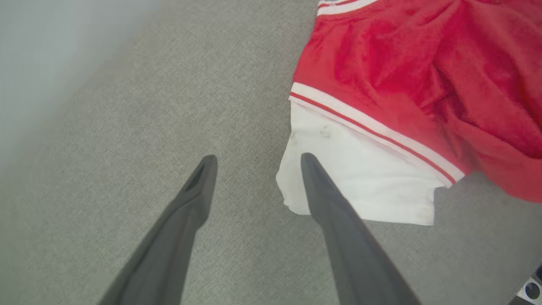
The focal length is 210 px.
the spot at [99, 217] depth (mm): 217
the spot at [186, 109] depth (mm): 222
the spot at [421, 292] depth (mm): 182
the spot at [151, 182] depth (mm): 214
